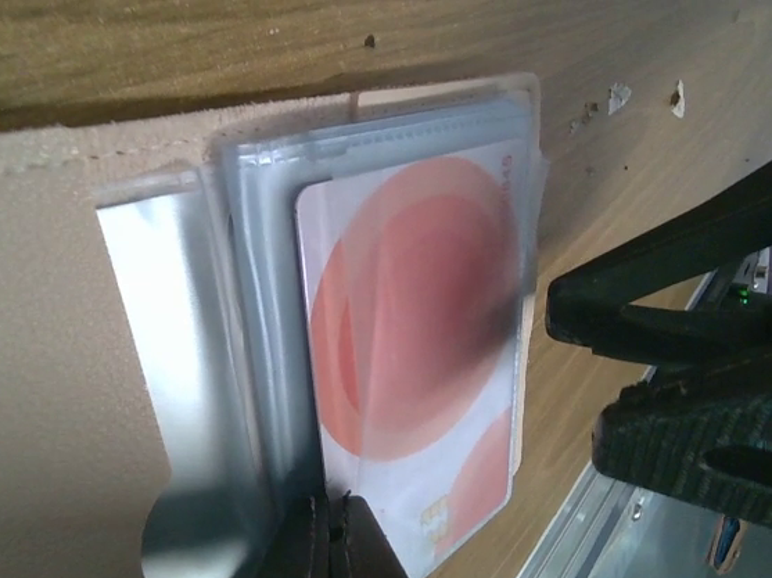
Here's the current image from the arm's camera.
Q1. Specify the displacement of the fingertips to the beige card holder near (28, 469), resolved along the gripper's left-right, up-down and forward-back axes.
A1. About 35 millimeters left, 31 millimeters up and 22 millimeters back.

